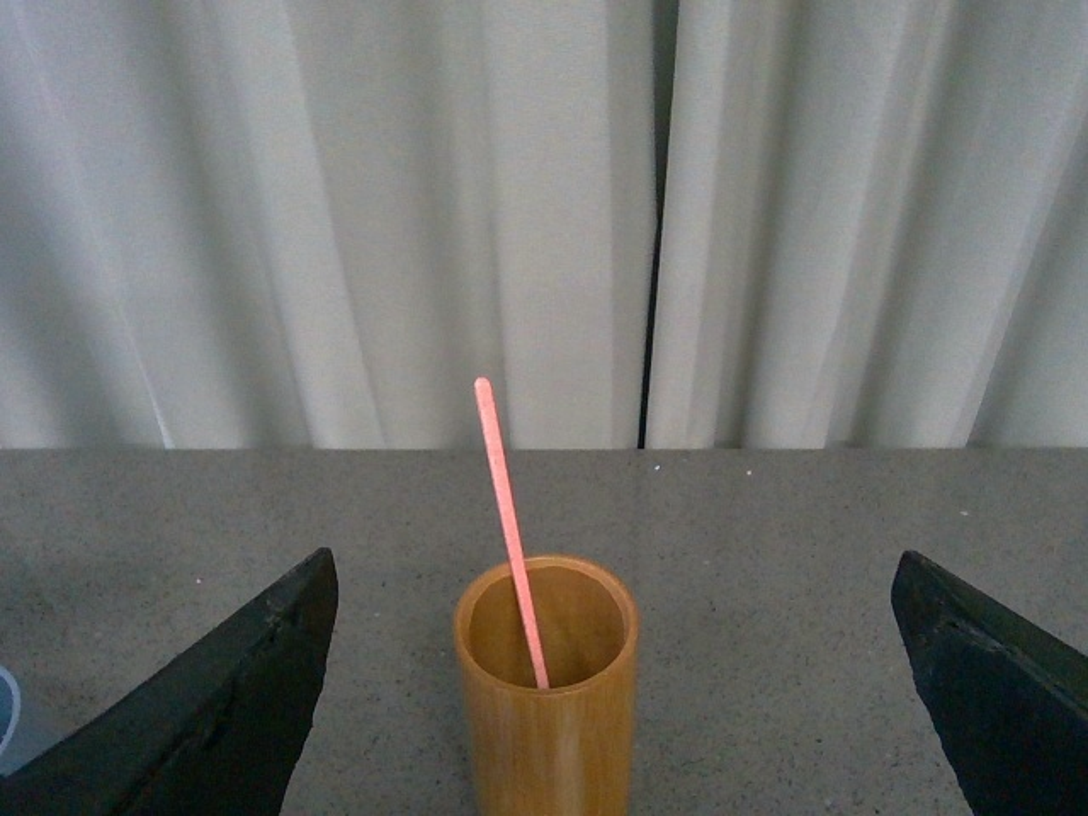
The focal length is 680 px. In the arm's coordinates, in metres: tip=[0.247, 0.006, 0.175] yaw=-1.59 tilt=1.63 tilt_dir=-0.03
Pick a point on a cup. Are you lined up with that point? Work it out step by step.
Cup: at (549, 747)
Going straight down, the gripper lands: below the image
Offset right in the image: about -0.011 m
Offset up in the image: about 0.102 m
Image right, in the arm's axes = (cos(yaw), sin(yaw)) = (cos(-1.59), sin(-1.59)) = (-0.019, -1.000)
Image up, in the arm's axes = (-sin(yaw), cos(yaw)) = (1.000, -0.019)
Move = offset right * image right + offset up * image up = -0.011 * (-0.019, -1.000) + 0.102 * (1.000, -0.019) = (0.102, 0.009) m
Target = tip + move = (0.247, 0.006) + (0.102, 0.009) = (0.349, 0.015) m
Length of the move = sqrt(0.102^2 + 0.009^2) = 0.102 m
Lined up (within 0.02 m)? 0.102 >= 0.02, so no
